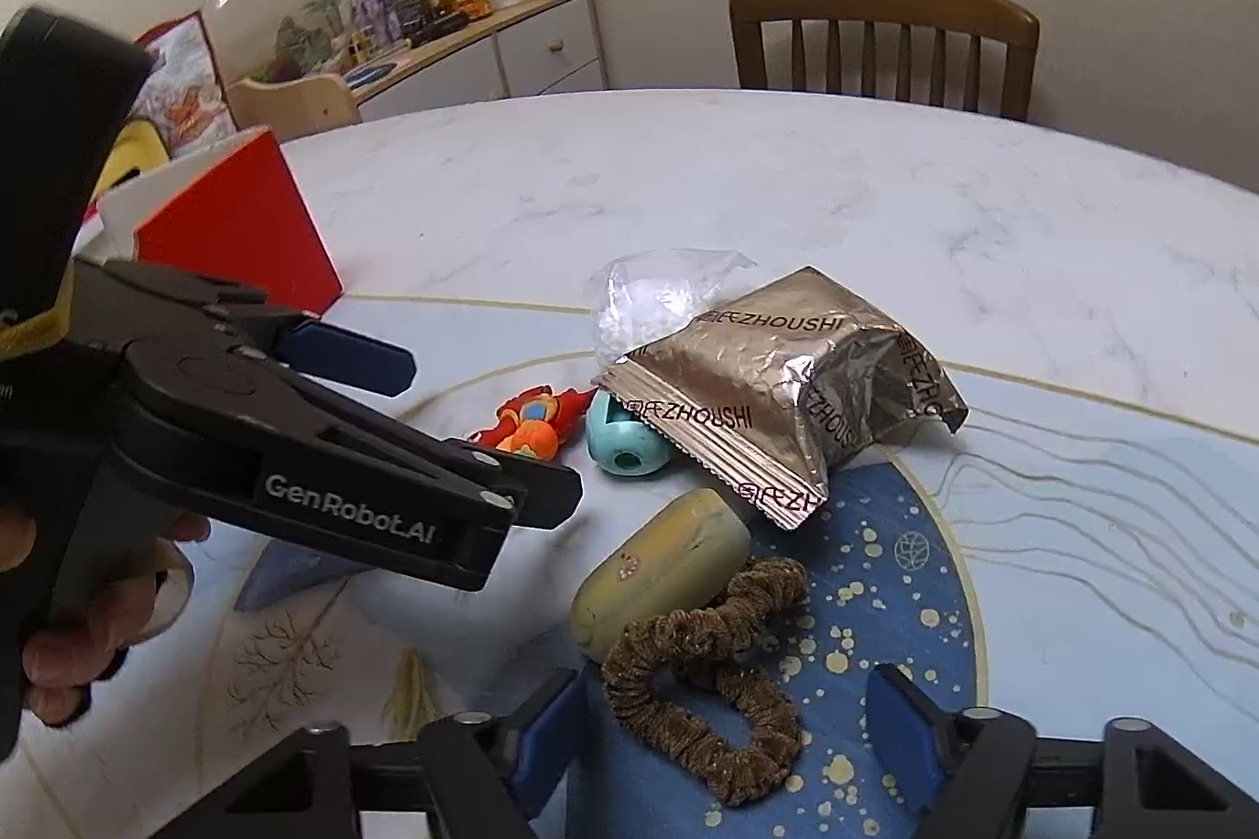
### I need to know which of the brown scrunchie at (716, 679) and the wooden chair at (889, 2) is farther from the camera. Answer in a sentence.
Comparing the brown scrunchie at (716, 679) with the wooden chair at (889, 2), the object at greater depth is the wooden chair.

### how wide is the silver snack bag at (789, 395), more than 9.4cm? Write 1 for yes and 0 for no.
0

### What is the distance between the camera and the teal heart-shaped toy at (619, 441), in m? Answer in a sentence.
The camera is separated from the teal heart-shaped toy at (619, 441) by 0.202m.

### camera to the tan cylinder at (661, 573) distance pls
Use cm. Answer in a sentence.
The tan cylinder at (661, 573) is at a depth of 16.3cm.

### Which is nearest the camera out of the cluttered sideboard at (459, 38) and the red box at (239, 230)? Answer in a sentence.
Between the cluttered sideboard at (459, 38) and the red box at (239, 230), the lens is nearest to the red box.

